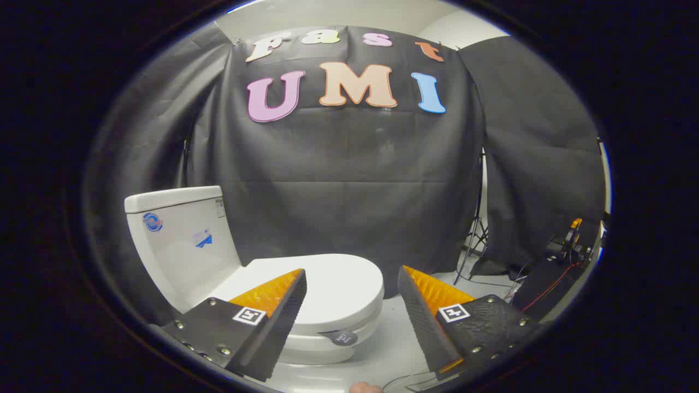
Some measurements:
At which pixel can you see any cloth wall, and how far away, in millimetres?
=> (349, 163), 726 millimeters
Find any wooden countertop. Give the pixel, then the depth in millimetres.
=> The camera can't see the wooden countertop from here.
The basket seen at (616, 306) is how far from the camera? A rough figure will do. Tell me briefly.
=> The camera can't see the basket from here.
